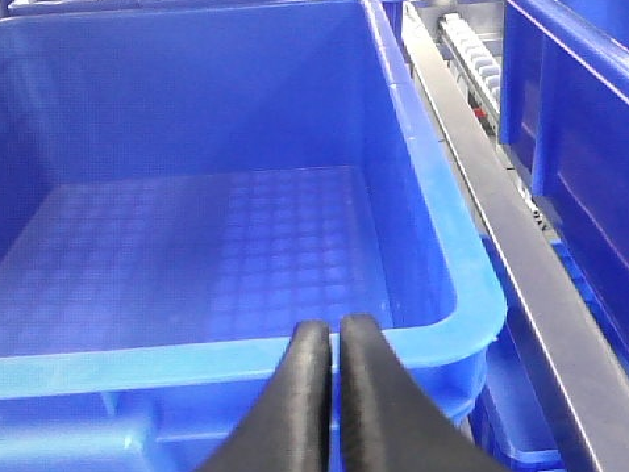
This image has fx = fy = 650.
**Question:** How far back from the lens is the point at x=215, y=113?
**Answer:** I'd estimate 57.8 centimeters.

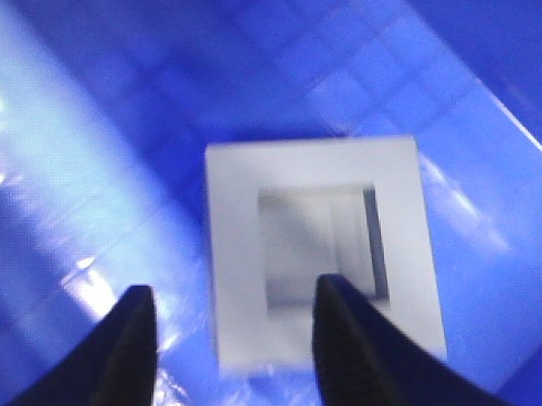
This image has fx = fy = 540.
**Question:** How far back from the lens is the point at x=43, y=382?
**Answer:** I'd estimate 7.7 centimeters.

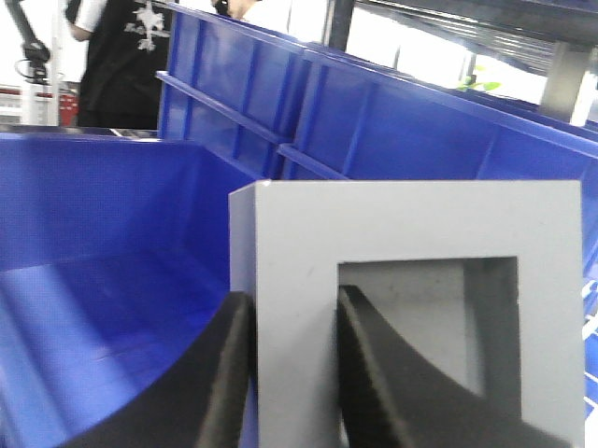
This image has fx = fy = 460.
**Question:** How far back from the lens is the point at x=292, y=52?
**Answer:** I'd estimate 77.1 centimeters.

